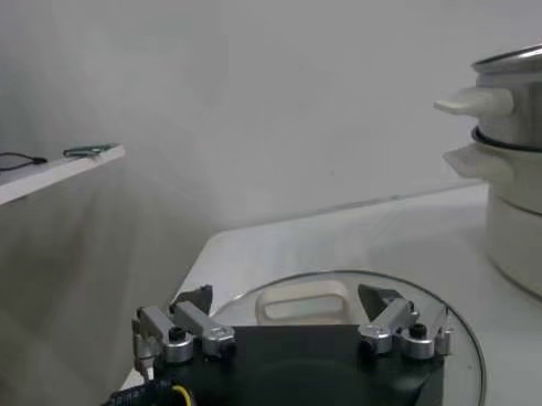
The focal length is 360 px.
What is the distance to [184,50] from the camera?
638mm

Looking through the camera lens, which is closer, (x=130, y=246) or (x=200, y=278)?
(x=200, y=278)

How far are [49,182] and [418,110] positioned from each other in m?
0.575

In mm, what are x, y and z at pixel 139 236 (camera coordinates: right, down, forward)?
(-276, 71, 757)

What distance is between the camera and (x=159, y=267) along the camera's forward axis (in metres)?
0.775

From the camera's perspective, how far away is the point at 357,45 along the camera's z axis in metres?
0.608

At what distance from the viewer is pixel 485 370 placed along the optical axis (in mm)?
283

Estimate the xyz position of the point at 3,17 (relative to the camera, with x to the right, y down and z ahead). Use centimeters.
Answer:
(-48.6, -33.8, 65.1)

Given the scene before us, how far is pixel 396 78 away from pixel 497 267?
0.356m

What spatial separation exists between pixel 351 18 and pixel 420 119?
20.7 cm

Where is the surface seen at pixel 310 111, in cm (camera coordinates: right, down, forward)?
(7.1, -16.2, 64.9)

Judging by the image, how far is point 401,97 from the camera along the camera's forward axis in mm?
627

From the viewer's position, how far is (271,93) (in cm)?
64.6

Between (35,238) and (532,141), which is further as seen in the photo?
(35,238)

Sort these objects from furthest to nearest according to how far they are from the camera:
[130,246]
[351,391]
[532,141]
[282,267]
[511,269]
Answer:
[130,246] → [282,267] → [511,269] → [532,141] → [351,391]

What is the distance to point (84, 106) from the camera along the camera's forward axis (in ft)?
2.253

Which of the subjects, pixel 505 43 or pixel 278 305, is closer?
pixel 278 305

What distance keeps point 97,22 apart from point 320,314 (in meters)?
0.629

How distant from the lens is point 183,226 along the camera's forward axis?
74.1cm

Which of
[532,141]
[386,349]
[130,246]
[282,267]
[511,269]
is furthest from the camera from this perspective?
[130,246]

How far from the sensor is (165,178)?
71.4 cm

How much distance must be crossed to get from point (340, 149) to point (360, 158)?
4.0 centimetres

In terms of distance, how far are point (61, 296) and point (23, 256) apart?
121mm
